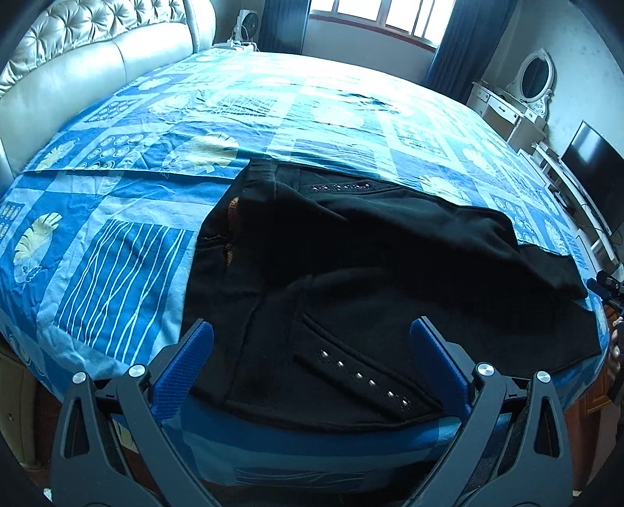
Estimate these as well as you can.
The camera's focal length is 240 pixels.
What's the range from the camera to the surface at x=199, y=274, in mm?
209 millimeters
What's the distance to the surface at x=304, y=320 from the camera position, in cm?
19.0 centimeters
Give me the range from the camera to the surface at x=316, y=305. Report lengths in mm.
198 millimeters
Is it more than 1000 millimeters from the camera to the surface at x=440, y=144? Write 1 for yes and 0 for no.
0
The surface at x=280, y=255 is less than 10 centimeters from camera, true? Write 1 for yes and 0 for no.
0
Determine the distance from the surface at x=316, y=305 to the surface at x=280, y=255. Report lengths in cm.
6.1 centimeters
